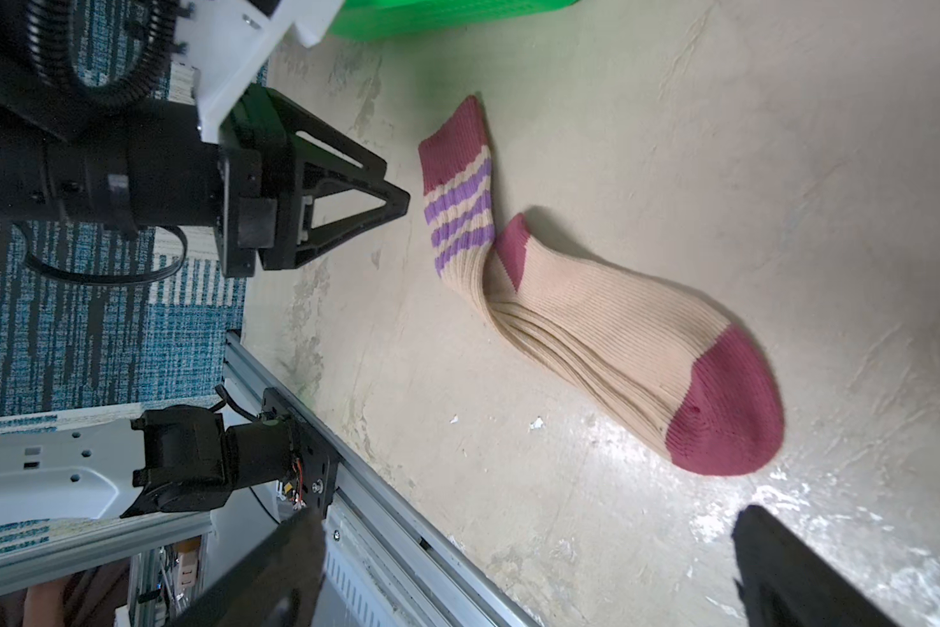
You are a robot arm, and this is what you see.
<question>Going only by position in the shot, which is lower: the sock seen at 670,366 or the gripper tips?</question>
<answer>In the shot, the gripper tips appear lower than the sock seen at 670,366.</answer>
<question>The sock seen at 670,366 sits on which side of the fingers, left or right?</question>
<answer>Looks like right.</answer>
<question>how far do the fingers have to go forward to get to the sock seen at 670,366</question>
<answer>Approx. 11.4 cm.</answer>
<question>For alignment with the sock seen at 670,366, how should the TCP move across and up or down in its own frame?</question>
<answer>The gripper should go 6.9 cm to the right and 3.8 cm down.</answer>
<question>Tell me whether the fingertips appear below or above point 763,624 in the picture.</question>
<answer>In the picture, the fingertips are above point 763,624.</answer>
